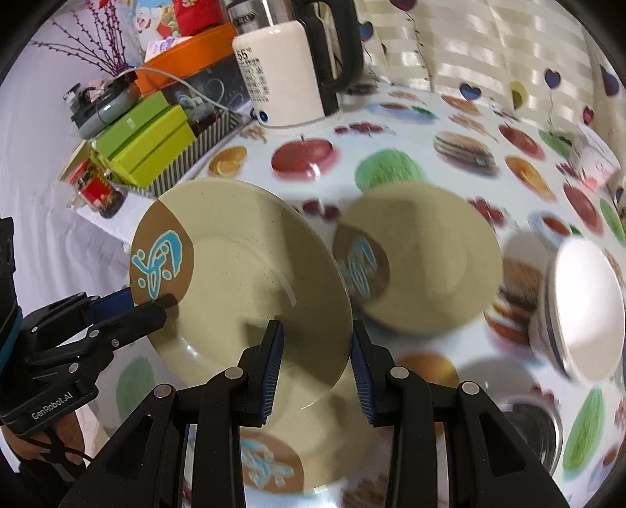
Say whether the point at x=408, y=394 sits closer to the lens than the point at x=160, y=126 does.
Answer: Yes.
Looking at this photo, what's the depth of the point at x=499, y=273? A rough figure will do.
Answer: 6 inches.
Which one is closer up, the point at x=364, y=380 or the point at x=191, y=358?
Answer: The point at x=364, y=380.
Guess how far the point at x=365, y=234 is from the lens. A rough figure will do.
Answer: 8 inches.
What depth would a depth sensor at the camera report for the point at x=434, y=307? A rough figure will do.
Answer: 6 inches.
